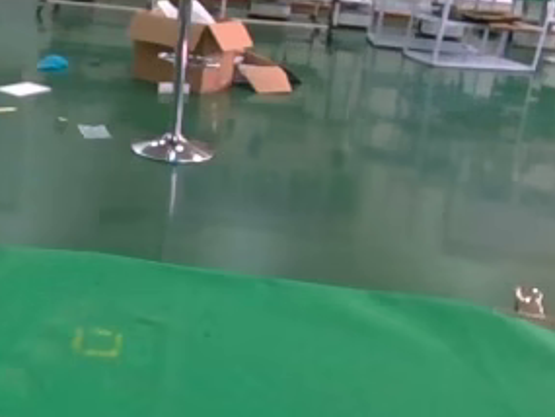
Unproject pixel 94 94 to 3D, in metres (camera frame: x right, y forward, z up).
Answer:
(-0.865, 3.512, 0.538)

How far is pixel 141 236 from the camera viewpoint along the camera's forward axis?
2.285m

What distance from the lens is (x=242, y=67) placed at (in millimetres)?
3975

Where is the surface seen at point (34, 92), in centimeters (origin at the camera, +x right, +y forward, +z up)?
(-114.6, 346.2, 54.5)

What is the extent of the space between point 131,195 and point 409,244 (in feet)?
2.997

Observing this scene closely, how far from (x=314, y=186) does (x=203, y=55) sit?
4.143 feet

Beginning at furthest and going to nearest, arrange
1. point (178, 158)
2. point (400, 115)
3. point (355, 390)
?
point (400, 115) → point (178, 158) → point (355, 390)

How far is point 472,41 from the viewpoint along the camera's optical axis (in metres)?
4.940

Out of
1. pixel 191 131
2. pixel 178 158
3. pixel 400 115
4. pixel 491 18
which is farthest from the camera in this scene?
pixel 491 18

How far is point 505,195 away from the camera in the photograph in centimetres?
292.1

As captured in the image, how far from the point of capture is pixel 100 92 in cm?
355.0

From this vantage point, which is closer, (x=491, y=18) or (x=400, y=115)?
(x=400, y=115)

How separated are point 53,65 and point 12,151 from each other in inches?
42.76

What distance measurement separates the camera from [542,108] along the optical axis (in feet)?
13.267

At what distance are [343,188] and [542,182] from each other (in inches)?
31.66

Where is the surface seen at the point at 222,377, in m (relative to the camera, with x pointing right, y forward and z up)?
(-0.044, 0.607, -0.131)

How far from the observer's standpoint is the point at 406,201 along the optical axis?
9.153 ft

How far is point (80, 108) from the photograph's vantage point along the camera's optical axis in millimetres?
3327

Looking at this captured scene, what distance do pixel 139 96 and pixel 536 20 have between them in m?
2.588

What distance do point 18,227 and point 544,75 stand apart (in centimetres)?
344.8

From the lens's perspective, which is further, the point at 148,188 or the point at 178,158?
the point at 178,158

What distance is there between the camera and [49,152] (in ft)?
9.261
